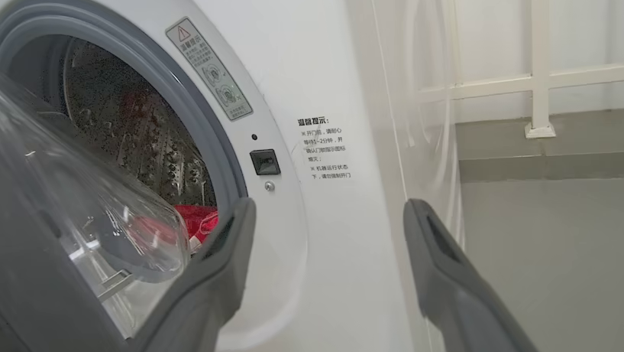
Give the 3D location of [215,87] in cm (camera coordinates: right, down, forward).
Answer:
(-7.4, -6.8, 28.4)

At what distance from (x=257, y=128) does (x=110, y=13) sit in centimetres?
14.8

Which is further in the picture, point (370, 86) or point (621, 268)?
point (621, 268)

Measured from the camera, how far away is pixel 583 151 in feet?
2.818

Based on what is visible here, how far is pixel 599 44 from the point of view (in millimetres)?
882

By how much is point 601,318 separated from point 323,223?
1.819ft

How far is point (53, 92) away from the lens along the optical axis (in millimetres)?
457

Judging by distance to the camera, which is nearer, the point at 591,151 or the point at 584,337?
the point at 584,337

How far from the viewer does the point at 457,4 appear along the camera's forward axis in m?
0.927

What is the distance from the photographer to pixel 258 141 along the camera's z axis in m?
0.295

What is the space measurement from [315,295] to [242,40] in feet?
0.734

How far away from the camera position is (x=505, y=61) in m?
0.950

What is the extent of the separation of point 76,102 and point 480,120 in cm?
99.2

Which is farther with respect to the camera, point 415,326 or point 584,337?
point 584,337

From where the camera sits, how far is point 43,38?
37.4 centimetres

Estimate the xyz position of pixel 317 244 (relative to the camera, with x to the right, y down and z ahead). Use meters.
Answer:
(0.005, 0.054, 0.304)

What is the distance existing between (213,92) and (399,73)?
14.6 cm

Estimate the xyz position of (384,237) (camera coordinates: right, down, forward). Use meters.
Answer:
(0.053, 0.044, 0.275)

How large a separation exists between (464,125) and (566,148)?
285mm

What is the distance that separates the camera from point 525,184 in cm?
89.6

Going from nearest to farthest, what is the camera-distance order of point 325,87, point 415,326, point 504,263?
1. point 325,87
2. point 415,326
3. point 504,263

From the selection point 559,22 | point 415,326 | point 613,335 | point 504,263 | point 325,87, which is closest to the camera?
point 325,87

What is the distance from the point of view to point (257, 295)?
402 mm
